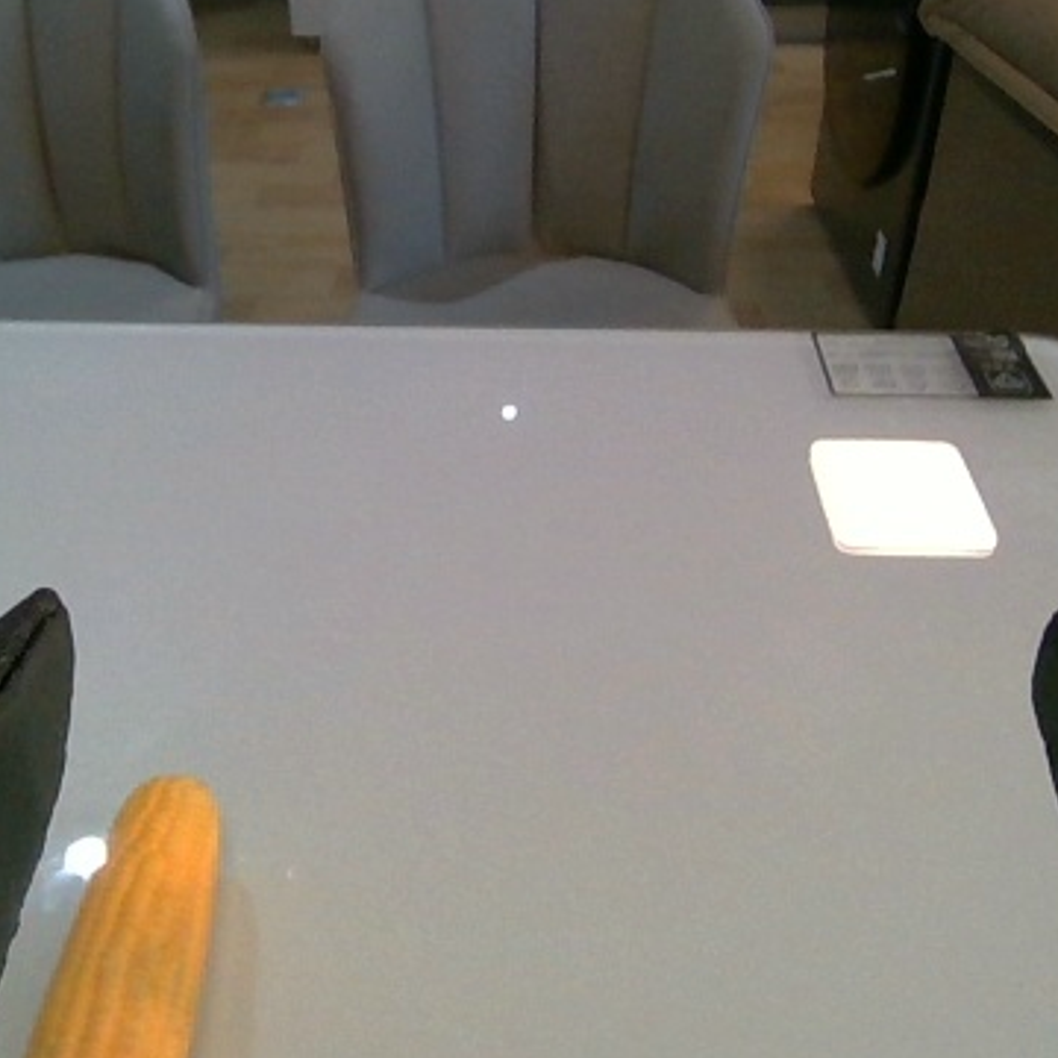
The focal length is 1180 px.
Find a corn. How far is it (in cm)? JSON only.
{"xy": [136, 933], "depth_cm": 37.6}
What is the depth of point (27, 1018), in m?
0.401
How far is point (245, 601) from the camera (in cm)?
59.2
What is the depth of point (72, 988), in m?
0.360
